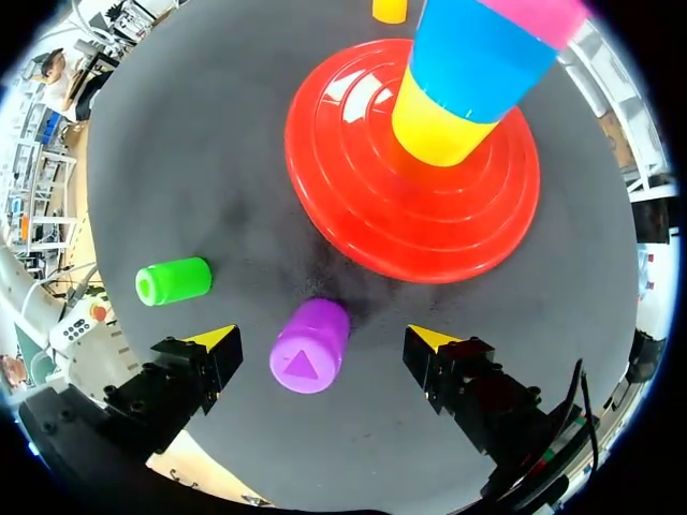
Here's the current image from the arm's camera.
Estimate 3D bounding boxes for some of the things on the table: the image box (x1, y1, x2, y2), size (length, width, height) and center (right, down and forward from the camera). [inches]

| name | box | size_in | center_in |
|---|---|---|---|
| purple plastic cup | [269, 298, 350, 394] | [1.3, 1.1, 2.0] | [-0.5, 1.6, 4.3] |
| green plastic cup | [135, 258, 213, 306] | [1.1, 1.0, 2.0] | [-4.1, 0.6, 4.6] |

